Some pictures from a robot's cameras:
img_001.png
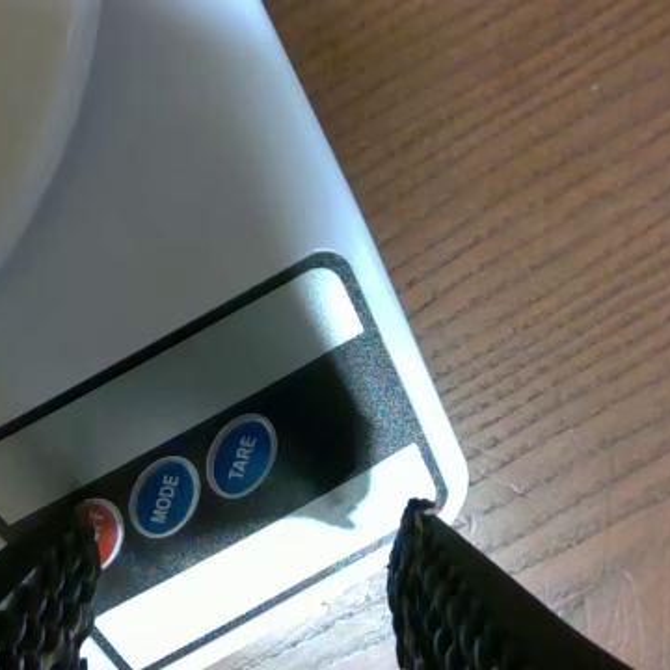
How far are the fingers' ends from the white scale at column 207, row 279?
4 cm
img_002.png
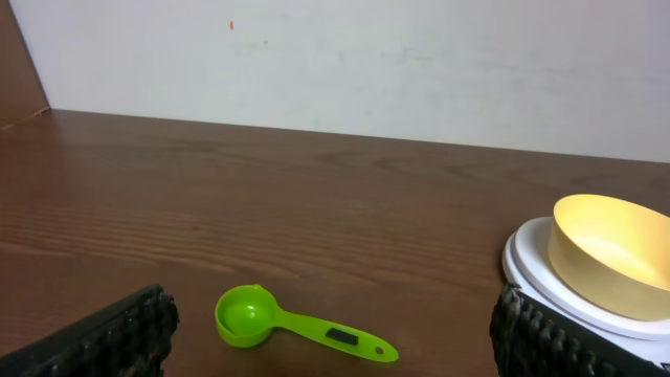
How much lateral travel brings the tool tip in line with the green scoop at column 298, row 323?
left: 3 cm
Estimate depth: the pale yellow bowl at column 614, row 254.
31 cm
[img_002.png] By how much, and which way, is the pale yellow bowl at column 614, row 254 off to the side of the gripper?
right: 26 cm
